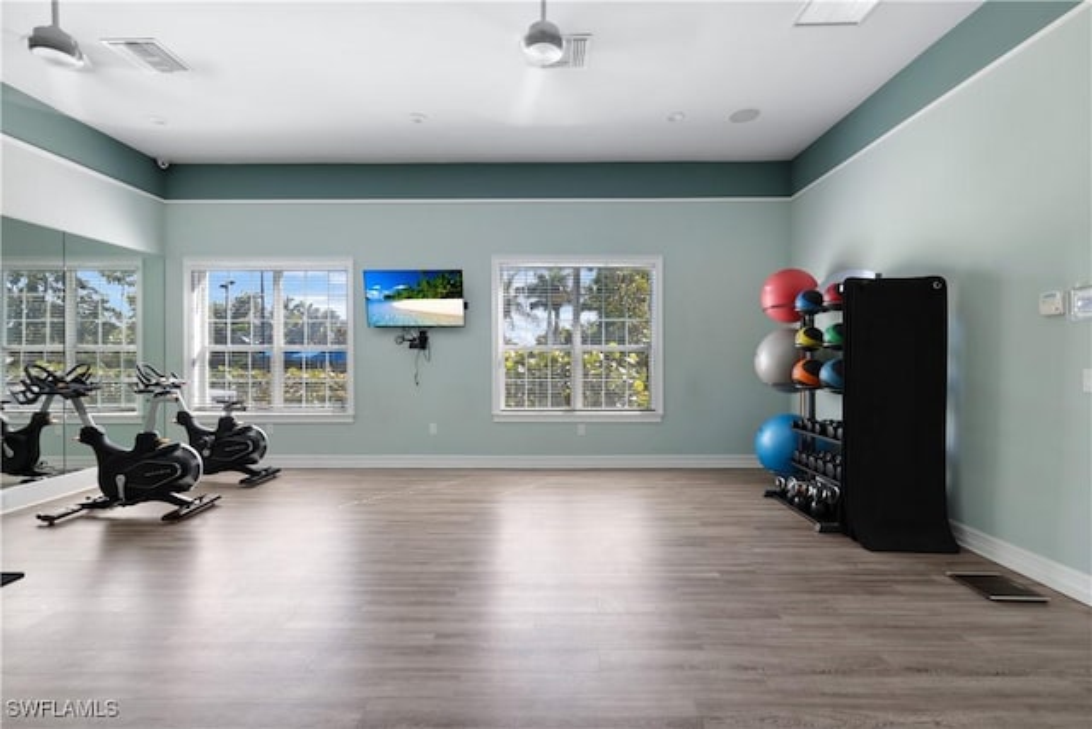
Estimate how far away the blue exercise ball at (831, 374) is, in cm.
403.9
